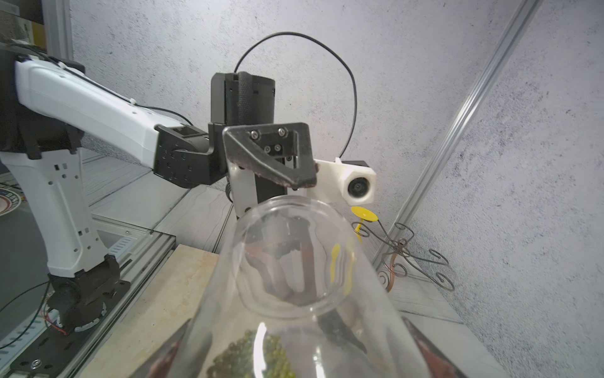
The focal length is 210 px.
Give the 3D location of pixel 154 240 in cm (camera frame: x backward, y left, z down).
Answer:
(-64.5, 44.1, 11.1)

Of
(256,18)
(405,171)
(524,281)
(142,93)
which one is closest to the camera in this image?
(524,281)

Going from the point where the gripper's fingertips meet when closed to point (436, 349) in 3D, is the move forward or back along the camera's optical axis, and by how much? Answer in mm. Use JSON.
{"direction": "back", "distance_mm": 22}

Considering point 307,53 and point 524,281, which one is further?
point 307,53

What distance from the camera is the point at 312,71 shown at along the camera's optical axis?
1.785 feet

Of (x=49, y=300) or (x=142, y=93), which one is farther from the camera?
(x=142, y=93)

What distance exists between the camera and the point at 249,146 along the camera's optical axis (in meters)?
0.141

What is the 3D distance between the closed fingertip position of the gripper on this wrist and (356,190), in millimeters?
132

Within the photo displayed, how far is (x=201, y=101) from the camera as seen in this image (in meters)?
0.558

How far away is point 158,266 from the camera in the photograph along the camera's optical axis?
1.947ft

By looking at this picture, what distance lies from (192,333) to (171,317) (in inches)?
20.63

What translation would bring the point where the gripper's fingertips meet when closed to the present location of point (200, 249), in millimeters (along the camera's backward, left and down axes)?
(-605, 326, 99)

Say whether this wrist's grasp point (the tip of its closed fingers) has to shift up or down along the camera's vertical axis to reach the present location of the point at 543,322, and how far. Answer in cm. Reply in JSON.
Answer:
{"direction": "down", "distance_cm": 14.6}

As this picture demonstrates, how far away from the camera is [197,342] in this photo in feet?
0.282

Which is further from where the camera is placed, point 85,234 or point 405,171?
point 405,171

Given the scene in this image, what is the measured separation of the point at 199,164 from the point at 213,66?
0.419 meters

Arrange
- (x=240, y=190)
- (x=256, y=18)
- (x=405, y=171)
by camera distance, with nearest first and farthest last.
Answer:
1. (x=240, y=190)
2. (x=256, y=18)
3. (x=405, y=171)

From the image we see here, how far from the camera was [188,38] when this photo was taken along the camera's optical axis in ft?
1.642

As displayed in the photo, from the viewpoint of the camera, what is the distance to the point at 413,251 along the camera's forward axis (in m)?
0.675

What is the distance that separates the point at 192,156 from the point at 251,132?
10.8 cm

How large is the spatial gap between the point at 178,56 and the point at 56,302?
1.729ft

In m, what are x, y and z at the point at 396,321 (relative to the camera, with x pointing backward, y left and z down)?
(-0.071, -0.033, 0.037)

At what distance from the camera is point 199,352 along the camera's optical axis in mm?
82

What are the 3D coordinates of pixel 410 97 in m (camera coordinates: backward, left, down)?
(-0.583, -0.309, -0.267)

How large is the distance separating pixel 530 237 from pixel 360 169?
0.462 meters

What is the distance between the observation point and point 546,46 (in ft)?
1.496

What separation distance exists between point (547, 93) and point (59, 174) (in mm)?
878
